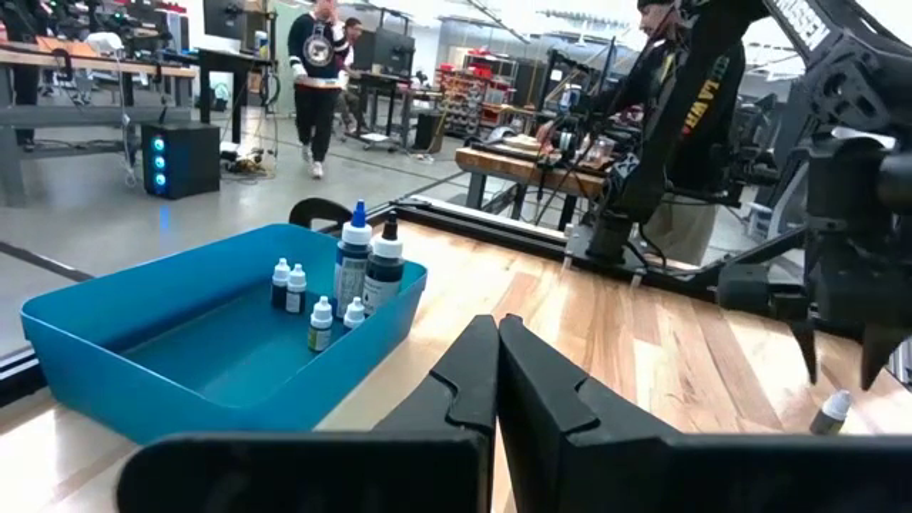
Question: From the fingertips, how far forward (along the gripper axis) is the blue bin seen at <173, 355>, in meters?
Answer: The blue bin seen at <173, 355>: 0.22 m.

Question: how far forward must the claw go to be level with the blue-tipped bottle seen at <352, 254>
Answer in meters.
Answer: Around 0.31 m to go.

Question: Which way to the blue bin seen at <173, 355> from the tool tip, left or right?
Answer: I'd say left.

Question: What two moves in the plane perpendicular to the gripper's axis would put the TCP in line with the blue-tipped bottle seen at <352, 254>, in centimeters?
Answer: Shift 11 cm to the left and 9 cm down.

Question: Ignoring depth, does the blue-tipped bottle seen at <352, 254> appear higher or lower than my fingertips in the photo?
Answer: In the photo, the blue-tipped bottle seen at <352, 254> appears higher than the fingertips.

